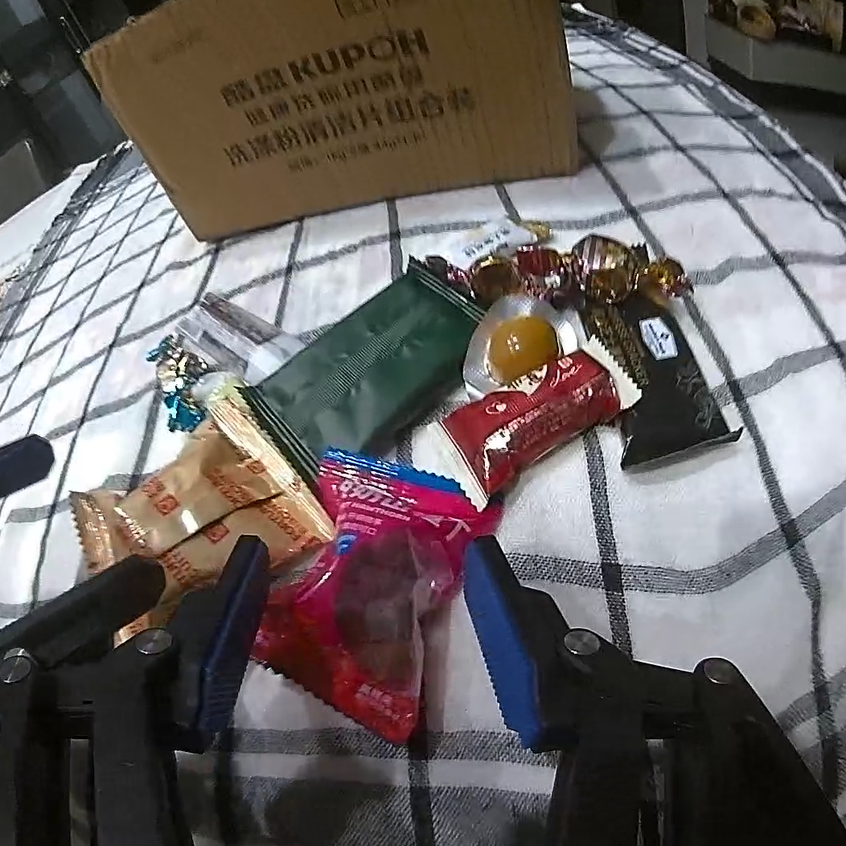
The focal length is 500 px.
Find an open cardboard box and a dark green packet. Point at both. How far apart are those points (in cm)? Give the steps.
Open cardboard box: at (351, 78), depth ≈ 19.1 cm
Dark green packet: at (367, 367), depth ≈ 17.0 cm
Offset across the image ≈ 13.9 cm
Depth offset = 19.1 − 17.0 = 2.1 cm
Total distance = √(offset across the image² + depth offset²) = √(13.9² + 2.1²) = 14.1 cm
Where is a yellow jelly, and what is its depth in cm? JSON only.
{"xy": [520, 343], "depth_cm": 15.8}
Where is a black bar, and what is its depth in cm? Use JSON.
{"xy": [665, 383], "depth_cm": 13.5}
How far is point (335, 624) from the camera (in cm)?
10.9
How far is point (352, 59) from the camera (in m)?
0.18
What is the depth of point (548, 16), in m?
0.15
